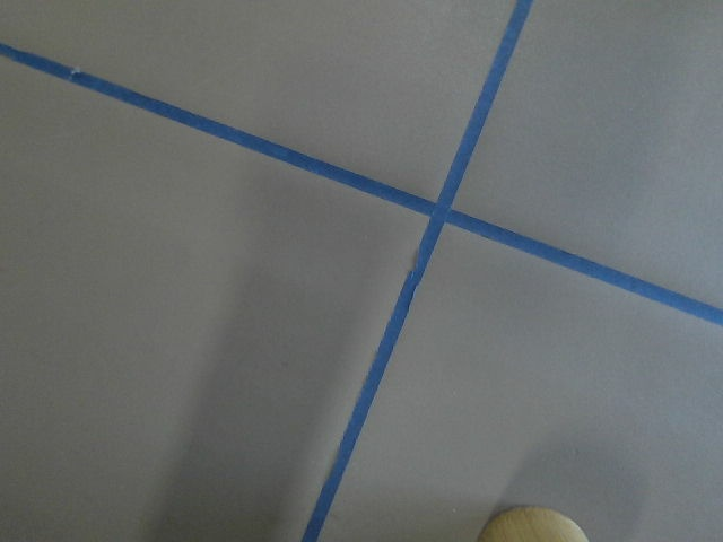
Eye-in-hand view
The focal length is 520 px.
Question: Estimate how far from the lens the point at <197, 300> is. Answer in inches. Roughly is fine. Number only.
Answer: 15

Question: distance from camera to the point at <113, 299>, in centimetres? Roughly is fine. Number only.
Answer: 38

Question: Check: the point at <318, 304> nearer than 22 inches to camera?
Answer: Yes.

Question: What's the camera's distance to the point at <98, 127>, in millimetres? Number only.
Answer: 380

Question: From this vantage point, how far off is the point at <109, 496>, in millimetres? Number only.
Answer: 378

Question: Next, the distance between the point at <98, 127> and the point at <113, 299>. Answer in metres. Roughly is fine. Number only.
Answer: 0.13

